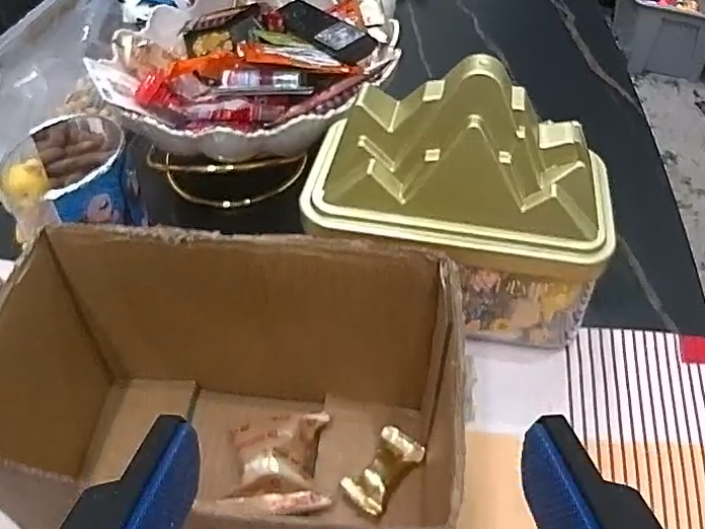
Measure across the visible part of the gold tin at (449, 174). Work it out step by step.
Real size ≈ 18.9 cm
Opposite edges: (351, 111), (602, 272)
Size in the image = √((602 − 351)² + (272 − 111)²) = 298 px
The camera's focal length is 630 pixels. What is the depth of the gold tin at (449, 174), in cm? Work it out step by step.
Depth = focal length × real size / size in the image = 630 × 18.9 / 298 = 40.0 cm
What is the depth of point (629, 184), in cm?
58.3
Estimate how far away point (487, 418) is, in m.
0.410
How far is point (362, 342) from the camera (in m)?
0.361
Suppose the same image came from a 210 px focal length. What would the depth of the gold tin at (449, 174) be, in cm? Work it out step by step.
Depth = focal length × real size / size in the image = 210 × 18.9 / 298 = 13.3 cm
